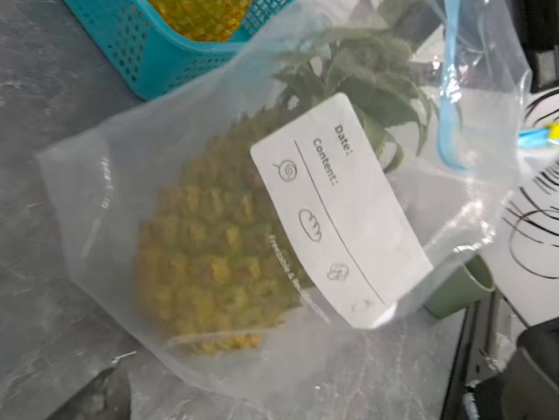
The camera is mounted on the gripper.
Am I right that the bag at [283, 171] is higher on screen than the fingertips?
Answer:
Yep.
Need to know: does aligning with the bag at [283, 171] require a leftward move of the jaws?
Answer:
yep
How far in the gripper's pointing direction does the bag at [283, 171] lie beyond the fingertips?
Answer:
The bag at [283, 171]: 98 mm.
